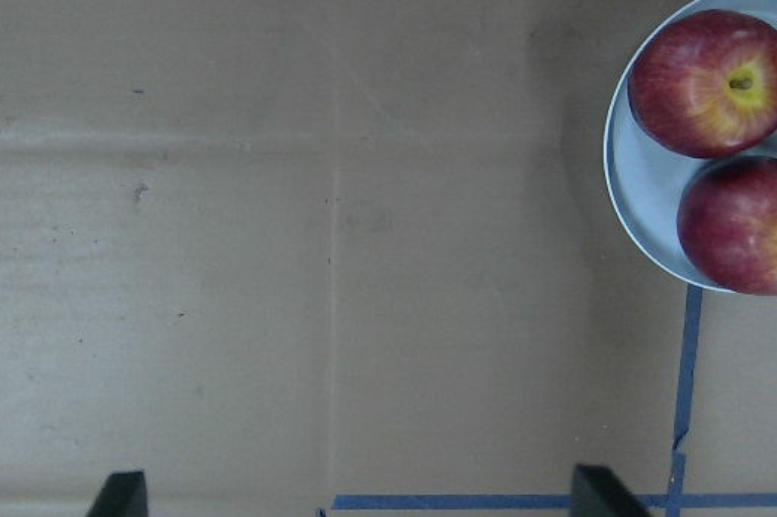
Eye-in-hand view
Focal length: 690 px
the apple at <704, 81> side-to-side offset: right by 19 centimeters
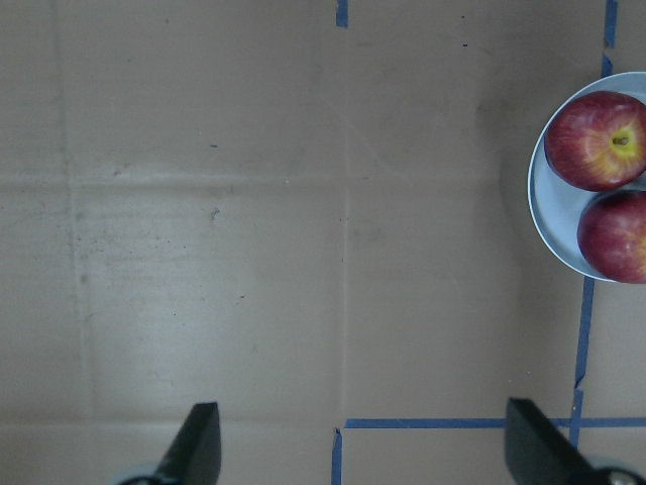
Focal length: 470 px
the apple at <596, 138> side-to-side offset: right by 19 centimeters
